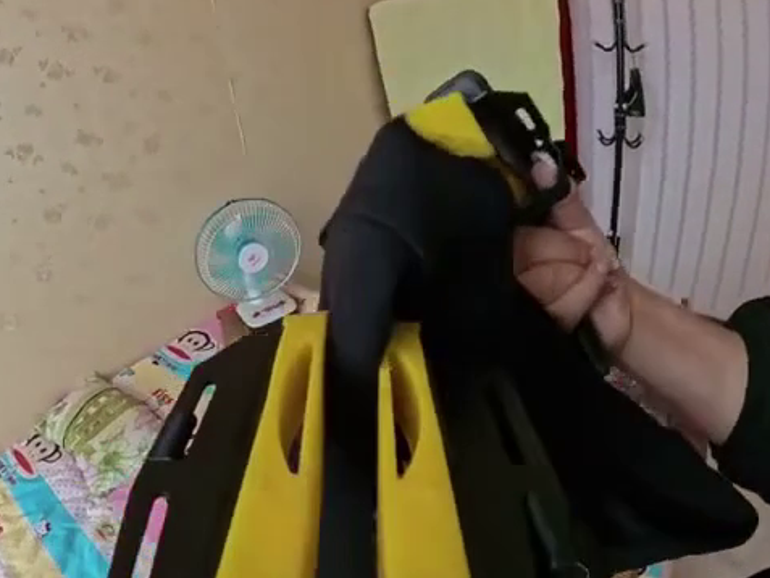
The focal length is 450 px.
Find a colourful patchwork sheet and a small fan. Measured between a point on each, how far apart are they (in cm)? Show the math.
Colourful patchwork sheet: at (4, 570), depth ≈ 94.4 cm
Small fan: at (251, 247), depth ≈ 164.7 cm
Offset in the image plane ≈ 116.5 cm
Depth offset = 164.7 - 94.4 = 70.3 cm
Distance = sqrt(offset in the image plane^2 + depth offset^2) = sqrt(116.5^2 + 70.3^2) = 136.1 cm
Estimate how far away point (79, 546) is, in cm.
103.3
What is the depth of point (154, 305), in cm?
177.3
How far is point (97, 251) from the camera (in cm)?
155.2
